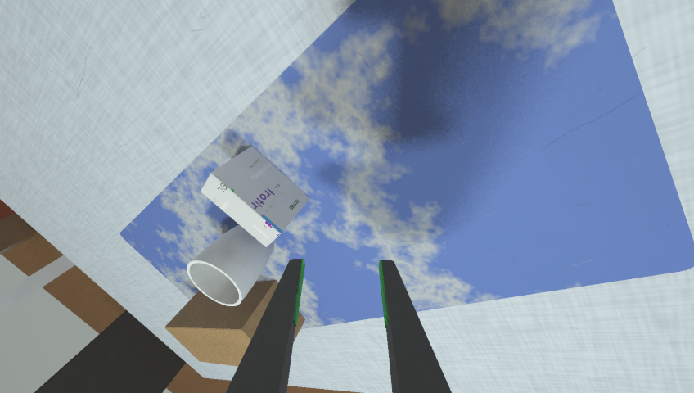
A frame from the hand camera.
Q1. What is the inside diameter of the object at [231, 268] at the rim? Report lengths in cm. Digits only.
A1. 5.4

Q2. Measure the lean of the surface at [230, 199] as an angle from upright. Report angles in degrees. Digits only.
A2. 90

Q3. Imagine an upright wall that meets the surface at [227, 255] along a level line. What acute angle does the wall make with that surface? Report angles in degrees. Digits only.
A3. 2

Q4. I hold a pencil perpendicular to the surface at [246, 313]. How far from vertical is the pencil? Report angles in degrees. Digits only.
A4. 90

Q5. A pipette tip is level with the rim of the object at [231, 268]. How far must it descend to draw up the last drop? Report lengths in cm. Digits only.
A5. 6.3

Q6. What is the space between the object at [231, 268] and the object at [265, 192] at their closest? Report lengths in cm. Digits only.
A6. 4.4

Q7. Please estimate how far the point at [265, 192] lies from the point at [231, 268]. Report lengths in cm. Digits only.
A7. 7.8

